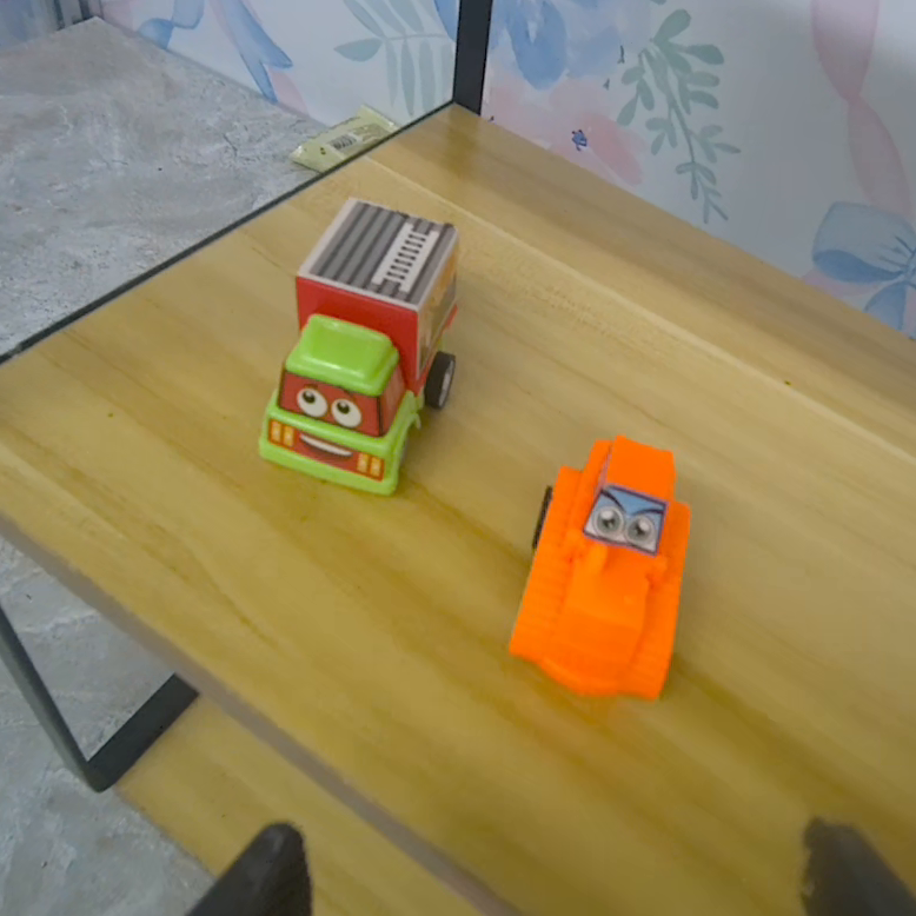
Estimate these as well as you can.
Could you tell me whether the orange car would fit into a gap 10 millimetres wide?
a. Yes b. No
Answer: b. No
